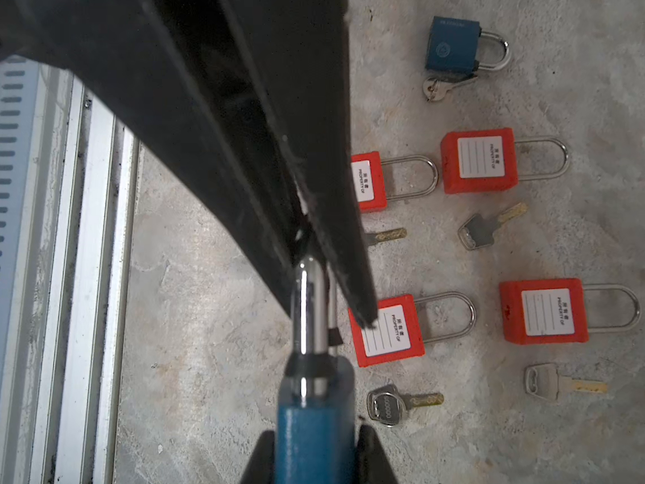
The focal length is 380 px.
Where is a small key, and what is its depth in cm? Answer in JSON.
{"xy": [544, 383], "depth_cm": 26.5}
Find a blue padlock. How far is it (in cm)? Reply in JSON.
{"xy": [453, 37], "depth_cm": 28.8}
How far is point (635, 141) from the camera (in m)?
0.28
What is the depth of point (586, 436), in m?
0.26
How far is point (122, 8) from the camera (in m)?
0.05
